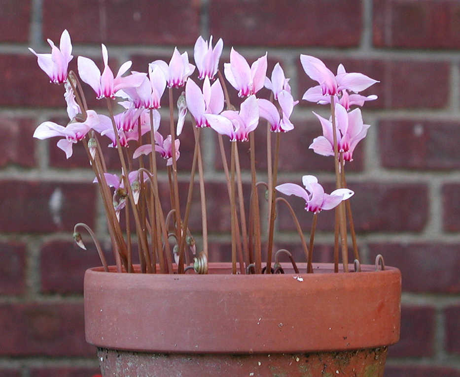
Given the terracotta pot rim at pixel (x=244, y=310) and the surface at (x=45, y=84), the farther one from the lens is the surface at (x=45, y=84).
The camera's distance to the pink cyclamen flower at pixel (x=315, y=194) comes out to 59.6 centimetres.
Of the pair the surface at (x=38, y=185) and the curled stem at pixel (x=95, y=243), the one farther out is the surface at (x=38, y=185).
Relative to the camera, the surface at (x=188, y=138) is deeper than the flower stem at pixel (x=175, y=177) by 25.7 centimetres.
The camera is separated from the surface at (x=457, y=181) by 89.6 centimetres.
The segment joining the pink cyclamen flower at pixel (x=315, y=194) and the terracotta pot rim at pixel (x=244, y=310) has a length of 7.7 centimetres.
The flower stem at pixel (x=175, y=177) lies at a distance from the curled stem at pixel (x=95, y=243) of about 6.8 centimetres.
